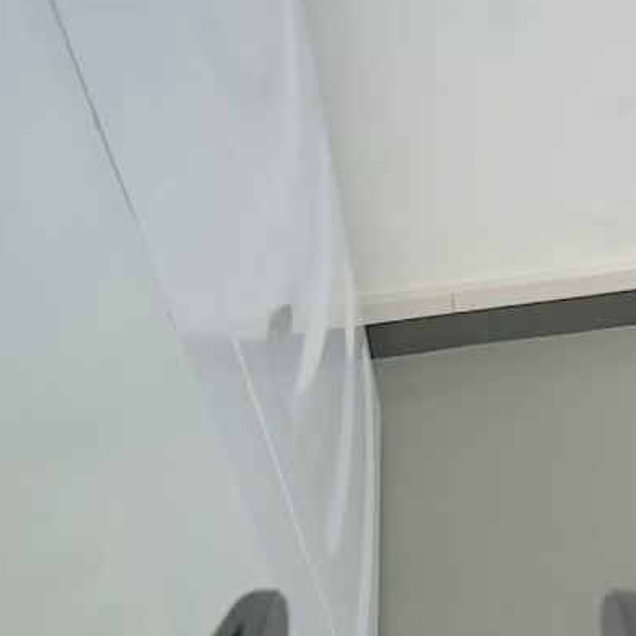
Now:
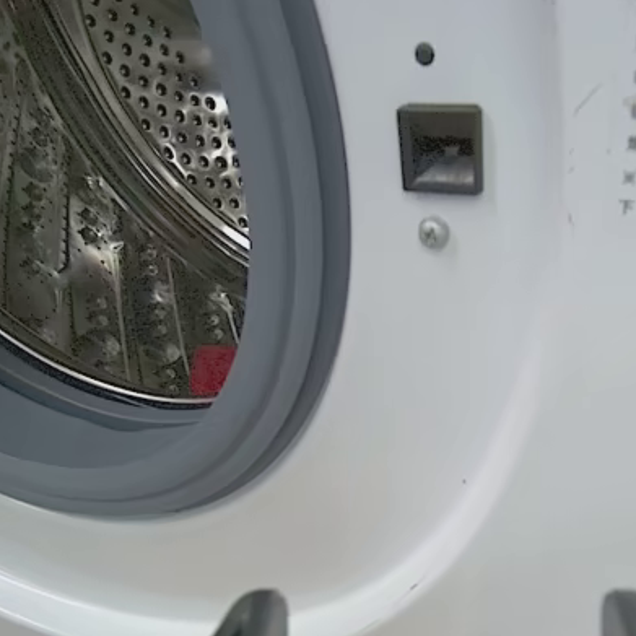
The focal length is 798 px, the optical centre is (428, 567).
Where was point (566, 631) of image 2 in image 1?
[93, 509]
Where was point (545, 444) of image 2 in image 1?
out of view
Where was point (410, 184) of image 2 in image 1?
out of view
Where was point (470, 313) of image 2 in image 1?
out of view
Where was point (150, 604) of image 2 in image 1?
out of view
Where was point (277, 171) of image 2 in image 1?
out of view
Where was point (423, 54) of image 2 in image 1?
out of view
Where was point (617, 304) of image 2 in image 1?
out of view
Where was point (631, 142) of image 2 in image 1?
out of view
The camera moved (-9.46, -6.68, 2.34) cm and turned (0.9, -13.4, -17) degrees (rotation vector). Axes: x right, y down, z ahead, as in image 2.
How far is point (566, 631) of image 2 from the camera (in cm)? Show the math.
Same point in image 1: (93, 509)
Lens distortion: small
Without the rotation = (93, 509) rotated by (-0.9, 13.4, 17) degrees = (321, 462)
Parallax in x = 321 - 566 = -245 px
Pixels from centre = 321 - 428 = -107 px
Depth = (focal length * move right - pixels from centre * move ahead) / parallax = (798 * (-9.46) - (-107) * 2.34) / (-245) = (-7549.08 - (-250.38)) / (-245) = -7298.7 / (-245) = 29.8 cm
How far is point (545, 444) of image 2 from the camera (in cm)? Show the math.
Same point in image 1: out of view, so can't triangulate
Depth ~ 24.2 cm
